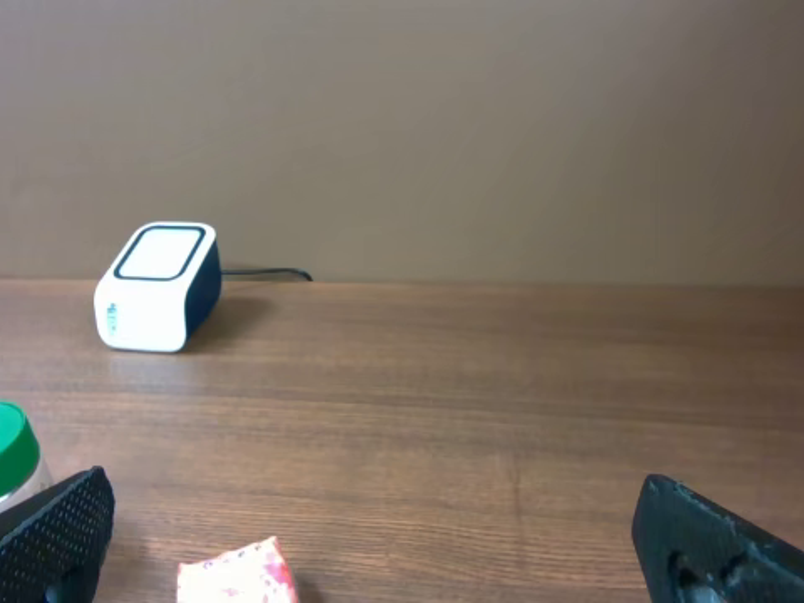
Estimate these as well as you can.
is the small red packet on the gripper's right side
no
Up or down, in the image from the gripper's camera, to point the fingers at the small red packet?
Nudge it down.
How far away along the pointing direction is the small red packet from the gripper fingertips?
4.1 in from the fingertips.
